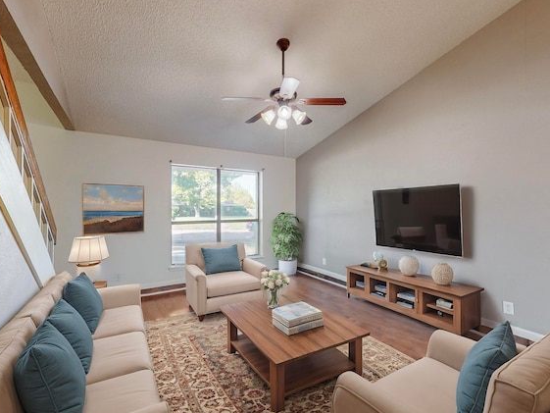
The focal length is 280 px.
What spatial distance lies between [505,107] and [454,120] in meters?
0.51

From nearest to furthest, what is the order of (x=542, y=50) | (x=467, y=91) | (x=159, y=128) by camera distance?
(x=542, y=50)
(x=467, y=91)
(x=159, y=128)

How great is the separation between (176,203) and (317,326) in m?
3.60

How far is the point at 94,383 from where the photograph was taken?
5.17 feet

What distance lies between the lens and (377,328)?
3.16m

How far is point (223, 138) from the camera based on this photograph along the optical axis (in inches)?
192

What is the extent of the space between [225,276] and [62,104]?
2.78m

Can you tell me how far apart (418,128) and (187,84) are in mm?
3043

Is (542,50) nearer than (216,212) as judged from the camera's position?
Yes

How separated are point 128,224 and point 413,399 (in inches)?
172

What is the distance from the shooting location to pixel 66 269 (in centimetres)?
412

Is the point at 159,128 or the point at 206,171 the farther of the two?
the point at 206,171

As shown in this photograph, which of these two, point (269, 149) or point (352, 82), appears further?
point (269, 149)

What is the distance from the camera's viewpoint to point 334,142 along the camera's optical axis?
510 cm

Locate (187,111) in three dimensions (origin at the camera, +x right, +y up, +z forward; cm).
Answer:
(-123, 135, 401)

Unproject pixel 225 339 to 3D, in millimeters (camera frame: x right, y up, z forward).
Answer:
(-510, -1372, 2911)

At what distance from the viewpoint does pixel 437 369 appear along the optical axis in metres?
1.58

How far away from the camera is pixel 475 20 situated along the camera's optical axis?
294 centimetres

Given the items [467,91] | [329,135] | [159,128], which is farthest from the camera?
[329,135]

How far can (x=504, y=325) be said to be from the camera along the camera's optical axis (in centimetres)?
127

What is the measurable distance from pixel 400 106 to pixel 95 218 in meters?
4.75

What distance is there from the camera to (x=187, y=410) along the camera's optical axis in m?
1.93

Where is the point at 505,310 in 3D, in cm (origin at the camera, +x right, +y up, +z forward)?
(245, -110, 290)
